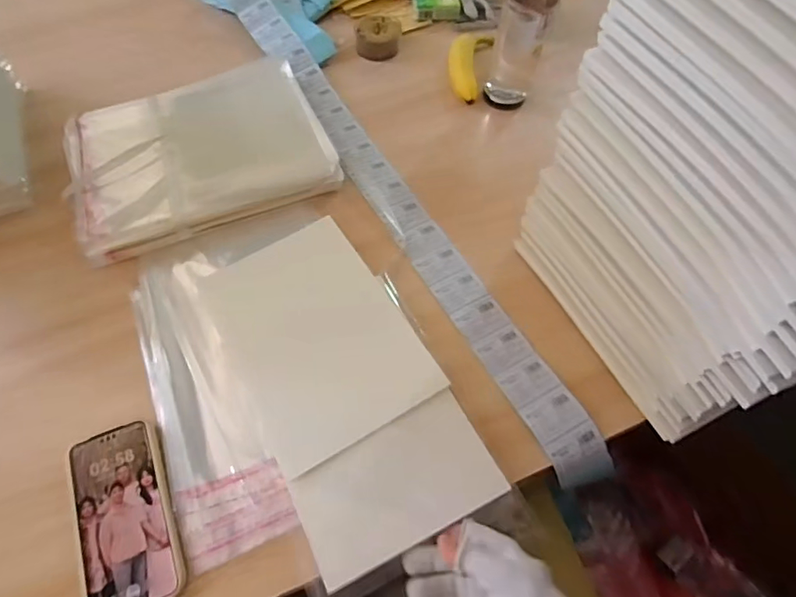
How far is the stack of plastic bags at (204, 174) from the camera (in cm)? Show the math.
Opposite edges: (70, 199), (317, 117)
Real size ≈ 34.7 cm
Size in pixels = √((317 - 70)² + (199 - 117)²) = 260 px
Focal length ≈ 500 px
Depth = focal length · real size / size in pixels = 500 · 34.7 / 260 = 66.7 cm
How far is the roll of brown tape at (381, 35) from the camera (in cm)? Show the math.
Opposite edges: (355, 35), (401, 35)
Real size ≈ 7.5 cm
Size in pixels = 401 - 355 = 46 px
Depth = focal length · real size / size in pixels = 500 · 7.5 / 46 = 81.5 cm
